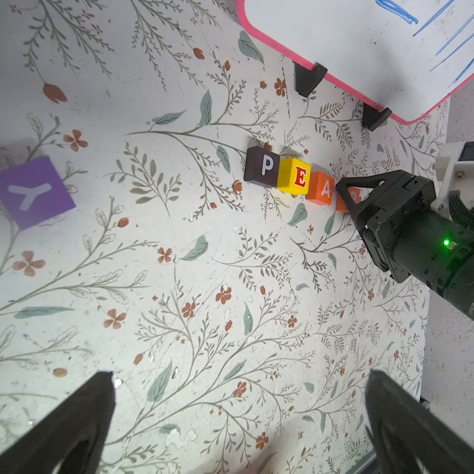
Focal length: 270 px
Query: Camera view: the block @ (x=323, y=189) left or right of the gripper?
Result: Right.
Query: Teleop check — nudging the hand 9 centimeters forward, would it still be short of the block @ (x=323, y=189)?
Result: Yes.
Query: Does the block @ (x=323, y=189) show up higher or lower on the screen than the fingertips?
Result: Higher.
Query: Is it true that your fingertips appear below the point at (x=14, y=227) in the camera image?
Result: Yes.
